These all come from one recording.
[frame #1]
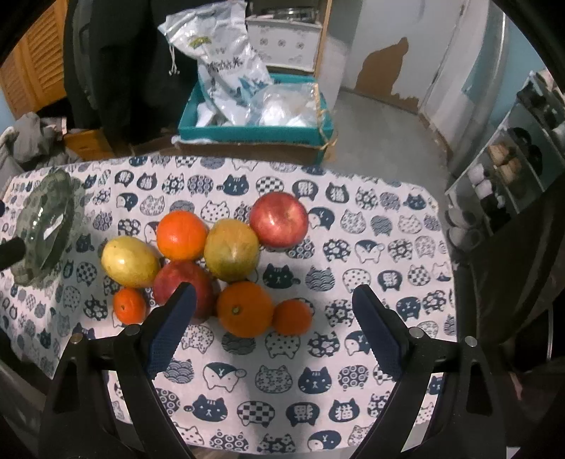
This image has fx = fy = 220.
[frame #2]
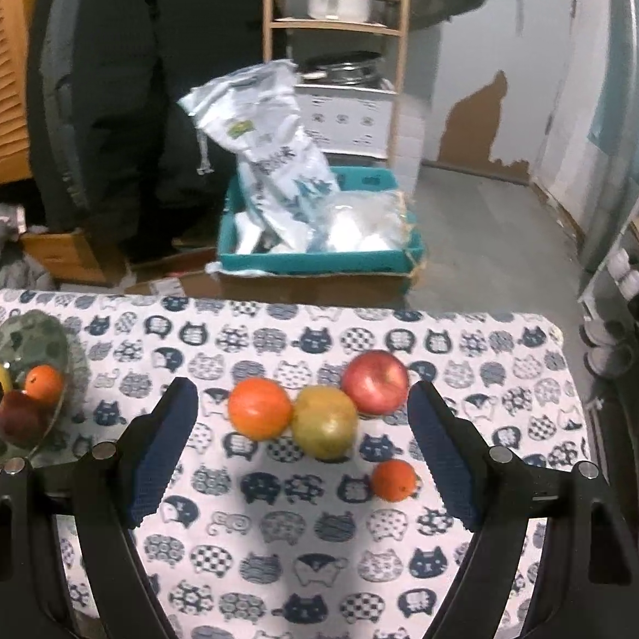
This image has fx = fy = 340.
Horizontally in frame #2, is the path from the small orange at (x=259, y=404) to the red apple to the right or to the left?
right
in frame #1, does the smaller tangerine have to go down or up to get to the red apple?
up
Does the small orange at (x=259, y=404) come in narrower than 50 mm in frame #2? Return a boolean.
false
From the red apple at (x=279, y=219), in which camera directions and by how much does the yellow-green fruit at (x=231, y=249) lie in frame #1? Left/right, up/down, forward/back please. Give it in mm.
left 50 mm / down 32 mm / back 22 mm
